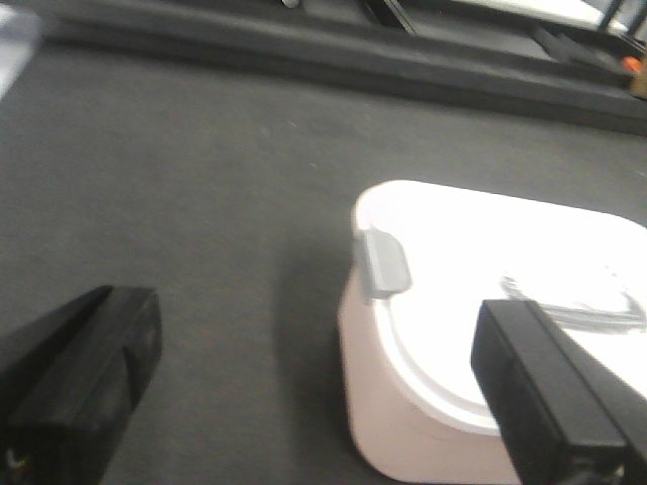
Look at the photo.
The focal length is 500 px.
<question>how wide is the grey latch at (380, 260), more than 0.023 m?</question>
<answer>yes</answer>
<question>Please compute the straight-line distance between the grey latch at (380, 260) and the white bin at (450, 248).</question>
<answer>0.073 m</answer>
